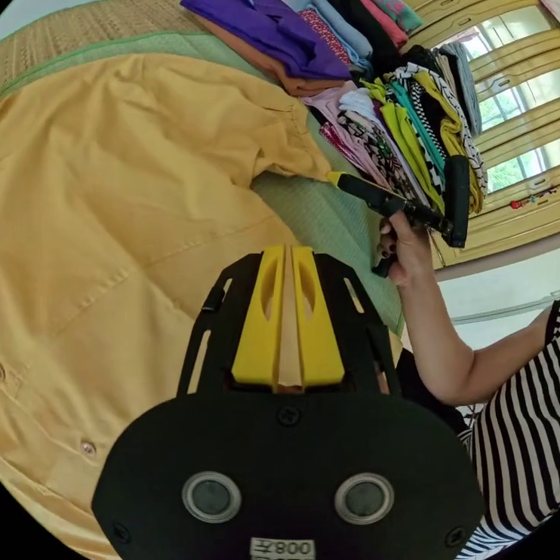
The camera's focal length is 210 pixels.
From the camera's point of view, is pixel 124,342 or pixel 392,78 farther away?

pixel 392,78

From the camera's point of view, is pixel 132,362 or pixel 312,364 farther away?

pixel 132,362

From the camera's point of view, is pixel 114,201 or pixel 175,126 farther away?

pixel 175,126

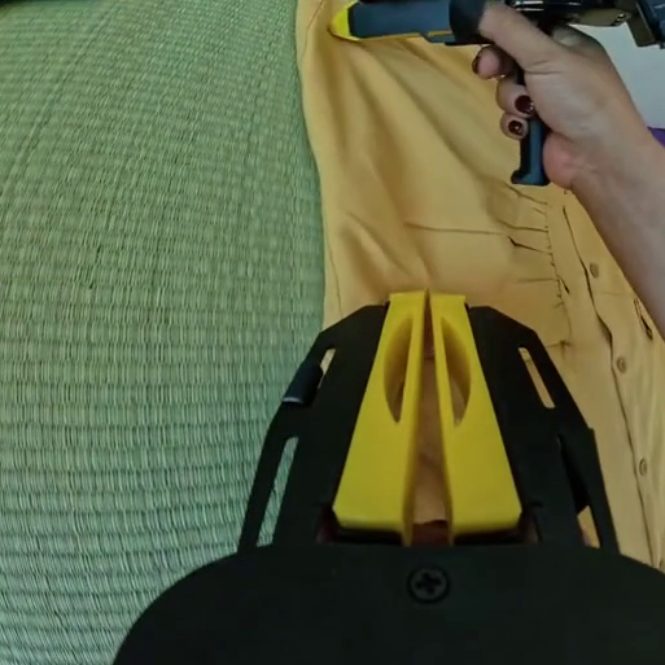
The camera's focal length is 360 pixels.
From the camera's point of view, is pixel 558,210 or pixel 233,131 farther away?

pixel 558,210

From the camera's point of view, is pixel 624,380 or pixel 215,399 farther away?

pixel 624,380

